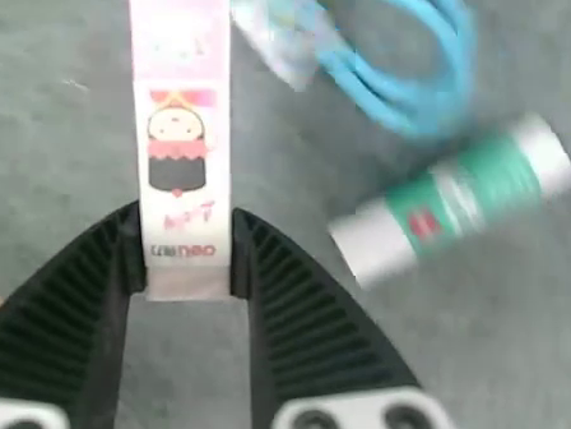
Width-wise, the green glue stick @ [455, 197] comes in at 2.7 cm.
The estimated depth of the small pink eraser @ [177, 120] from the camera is 11.3 cm.
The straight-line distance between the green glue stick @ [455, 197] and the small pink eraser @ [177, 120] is 12.2 cm.
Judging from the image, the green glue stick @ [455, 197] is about 8.3 cm long.
